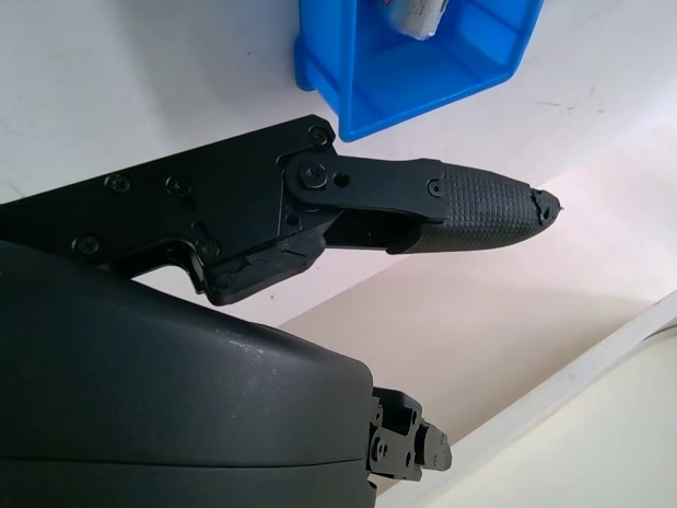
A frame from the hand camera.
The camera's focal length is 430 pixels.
The camera is separated from the surface at 610,67 by 55.1 cm.
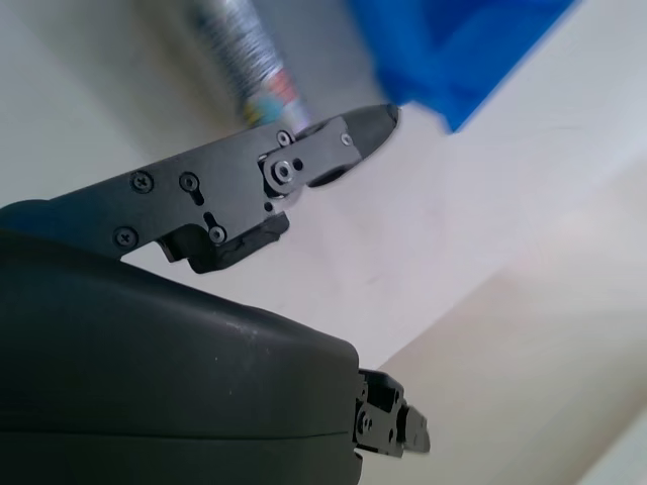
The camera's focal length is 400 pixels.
The camera is separated from the surface at 577,184 by 64.2 cm.
